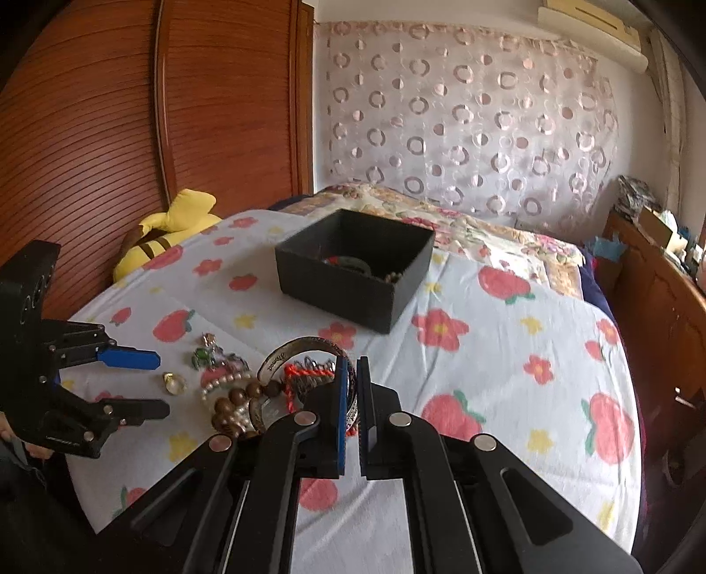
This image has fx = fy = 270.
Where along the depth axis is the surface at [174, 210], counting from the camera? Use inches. About 23.3 in from the camera.
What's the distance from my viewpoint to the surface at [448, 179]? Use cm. The camera is 181.2 cm from the surface at [448, 179].
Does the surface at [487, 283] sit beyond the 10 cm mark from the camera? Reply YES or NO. YES
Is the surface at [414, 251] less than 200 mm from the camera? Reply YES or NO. NO
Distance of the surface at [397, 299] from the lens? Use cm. About 22.6 cm.
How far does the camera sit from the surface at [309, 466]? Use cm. 6.4 cm or so.
